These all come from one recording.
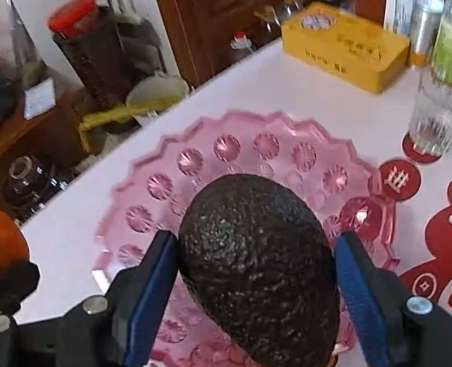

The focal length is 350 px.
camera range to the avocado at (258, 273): 11.1 cm
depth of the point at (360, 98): 44.3 cm
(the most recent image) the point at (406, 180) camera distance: 36.4 cm
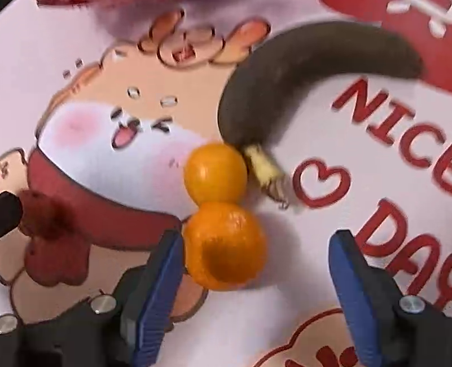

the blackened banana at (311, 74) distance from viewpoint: 19.3 cm
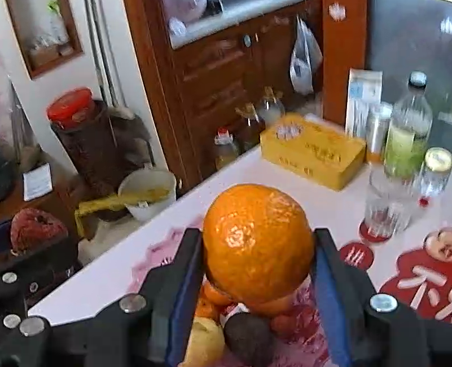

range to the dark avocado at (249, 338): 36.4 cm
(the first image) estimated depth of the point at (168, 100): 137.5 cm
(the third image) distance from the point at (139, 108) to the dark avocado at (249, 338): 125.1 cm
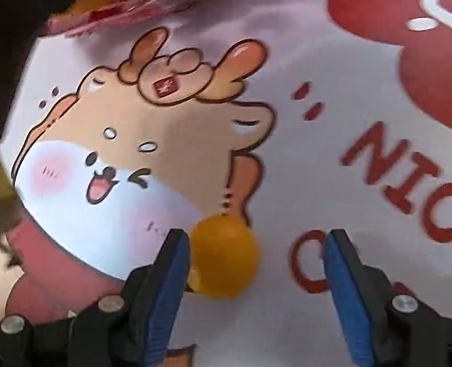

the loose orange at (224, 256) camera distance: 13.9 cm
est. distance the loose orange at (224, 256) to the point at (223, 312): 3.2 cm
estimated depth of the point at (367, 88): 16.9 cm
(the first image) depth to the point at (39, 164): 108.6 cm
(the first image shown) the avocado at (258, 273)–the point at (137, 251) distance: 24.4 cm
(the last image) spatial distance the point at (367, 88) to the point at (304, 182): 6.4 cm
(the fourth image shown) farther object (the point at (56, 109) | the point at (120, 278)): The point at (56, 109)
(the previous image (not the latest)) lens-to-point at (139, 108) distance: 143.9 cm
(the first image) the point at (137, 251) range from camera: 33.1 cm
